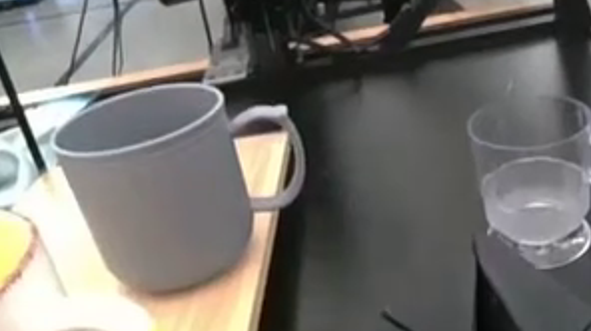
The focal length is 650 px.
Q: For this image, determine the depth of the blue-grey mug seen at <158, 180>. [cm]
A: 33.1 cm.
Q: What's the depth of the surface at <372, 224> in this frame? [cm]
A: 45.3 cm.
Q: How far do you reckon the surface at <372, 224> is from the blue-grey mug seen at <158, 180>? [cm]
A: 17.4 cm.
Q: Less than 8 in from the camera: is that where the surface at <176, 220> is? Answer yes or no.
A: No.
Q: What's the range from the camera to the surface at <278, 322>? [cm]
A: 38.6 cm.
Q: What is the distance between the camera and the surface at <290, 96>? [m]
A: 0.705 m.
